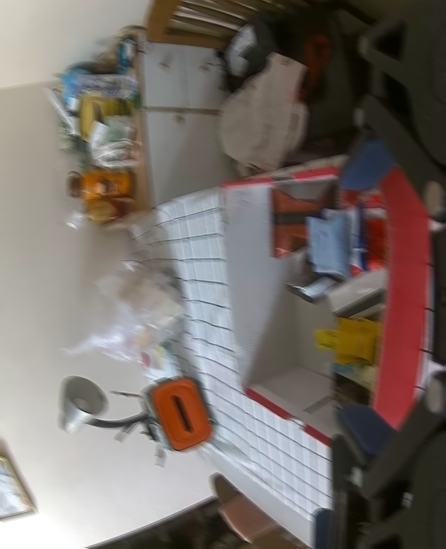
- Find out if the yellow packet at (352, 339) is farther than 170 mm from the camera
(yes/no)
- Yes.
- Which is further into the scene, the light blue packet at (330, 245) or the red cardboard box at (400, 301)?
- The light blue packet.
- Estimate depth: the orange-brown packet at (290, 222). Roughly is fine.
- 374 mm.
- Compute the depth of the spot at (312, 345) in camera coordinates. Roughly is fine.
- 452 mm.
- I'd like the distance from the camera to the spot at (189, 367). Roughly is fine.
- 887 mm.
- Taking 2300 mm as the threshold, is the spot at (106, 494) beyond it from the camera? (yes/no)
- No.
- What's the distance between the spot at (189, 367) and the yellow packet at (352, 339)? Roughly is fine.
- 621 mm.
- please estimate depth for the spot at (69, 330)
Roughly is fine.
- 1051 mm.
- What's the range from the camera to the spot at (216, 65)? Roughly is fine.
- 911 mm.
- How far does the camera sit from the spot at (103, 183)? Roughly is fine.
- 884 mm.
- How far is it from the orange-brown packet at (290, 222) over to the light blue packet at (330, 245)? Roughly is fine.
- 87 mm.
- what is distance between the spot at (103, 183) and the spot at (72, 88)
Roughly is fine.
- 369 mm.
